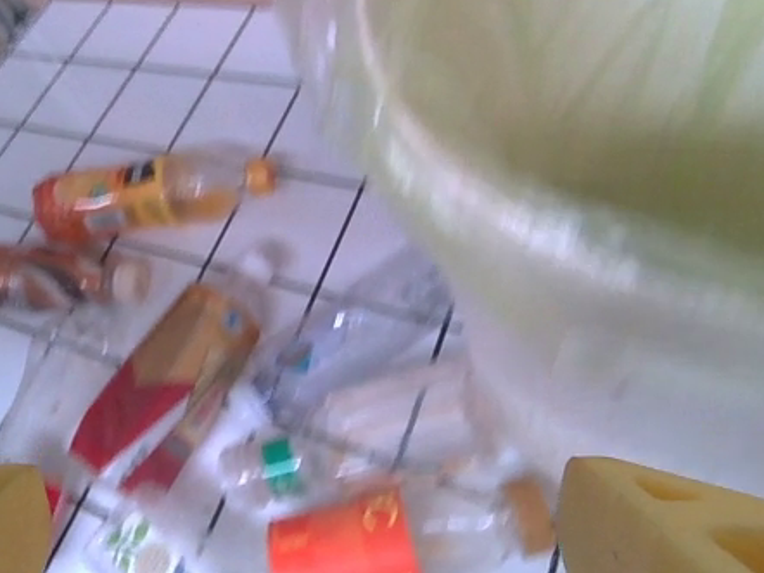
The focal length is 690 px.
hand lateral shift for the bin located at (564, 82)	Right: 14.8 centimeters
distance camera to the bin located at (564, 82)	36.9 centimeters
